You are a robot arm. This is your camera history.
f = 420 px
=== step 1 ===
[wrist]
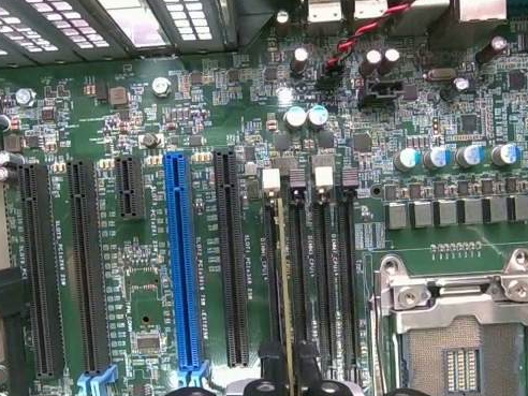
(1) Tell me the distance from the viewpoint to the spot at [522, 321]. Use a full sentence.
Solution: The spot at [522, 321] lies at roughly 176 millimeters from the camera.
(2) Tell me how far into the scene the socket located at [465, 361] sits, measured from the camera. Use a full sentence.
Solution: In camera coordinates, the socket located at [465, 361] has a depth of 178 millimeters.
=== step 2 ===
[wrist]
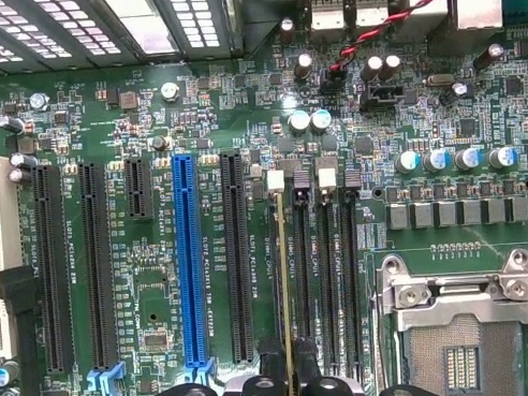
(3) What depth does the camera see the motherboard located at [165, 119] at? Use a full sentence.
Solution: The camera sees the motherboard located at [165, 119] at a depth of 189 millimeters.
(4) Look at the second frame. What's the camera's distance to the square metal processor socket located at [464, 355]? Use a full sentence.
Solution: From the lens, the square metal processor socket located at [464, 355] is about 182 millimeters away.
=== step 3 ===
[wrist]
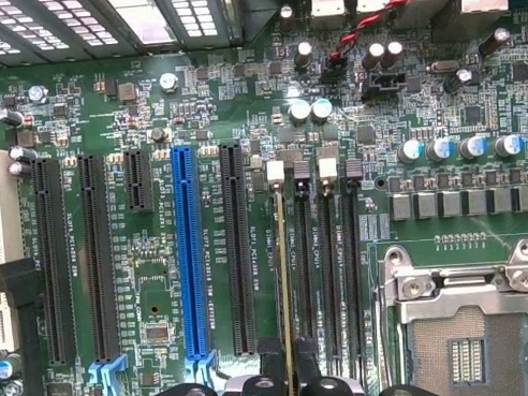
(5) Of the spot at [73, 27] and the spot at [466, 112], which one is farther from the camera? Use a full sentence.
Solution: Of the two, the spot at [466, 112] and the spot at [73, 27], the farther is the spot at [466, 112].
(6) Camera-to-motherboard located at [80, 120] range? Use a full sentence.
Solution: The picture puts the motherboard located at [80, 120] at a depth of 188 millimeters.
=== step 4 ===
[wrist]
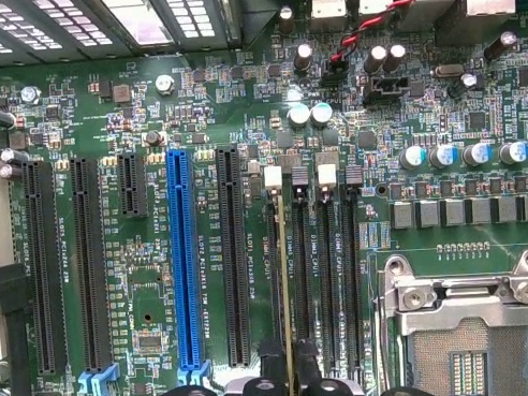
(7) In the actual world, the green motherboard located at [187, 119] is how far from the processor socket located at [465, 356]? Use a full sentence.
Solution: distance from the green motherboard located at [187, 119] to the processor socket located at [465, 356] is roughly 154 millimeters
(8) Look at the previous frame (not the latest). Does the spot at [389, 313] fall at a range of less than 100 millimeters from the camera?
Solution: no
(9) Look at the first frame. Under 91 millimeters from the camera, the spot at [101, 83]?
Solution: no
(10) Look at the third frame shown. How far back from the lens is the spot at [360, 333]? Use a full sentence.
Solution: The scene depth at the spot at [360, 333] is 181 millimeters.
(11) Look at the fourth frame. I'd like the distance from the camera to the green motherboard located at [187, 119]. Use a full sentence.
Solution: From where the picture was taken, the green motherboard located at [187, 119] is about 181 millimeters away.
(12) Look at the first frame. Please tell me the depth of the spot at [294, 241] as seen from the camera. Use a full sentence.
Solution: The range from the camera to the spot at [294, 241] is 179 millimeters.
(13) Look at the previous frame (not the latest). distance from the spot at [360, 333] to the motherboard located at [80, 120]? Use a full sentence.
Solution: In the real scene, the spot at [360, 333] and the motherboard located at [80, 120] are separated by 155 millimeters, point to point.
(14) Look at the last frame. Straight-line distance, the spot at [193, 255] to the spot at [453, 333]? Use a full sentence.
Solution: The distance from the spot at [193, 255] to the spot at [453, 333] is 113 millimeters.
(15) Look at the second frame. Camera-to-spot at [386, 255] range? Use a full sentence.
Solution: The picture puts the spot at [386, 255] at a depth of 186 millimeters.
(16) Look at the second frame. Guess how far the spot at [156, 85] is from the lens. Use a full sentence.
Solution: The spot at [156, 85] lies at roughly 189 millimeters from the camera.
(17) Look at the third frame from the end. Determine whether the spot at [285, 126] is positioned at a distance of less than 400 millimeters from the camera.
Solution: yes
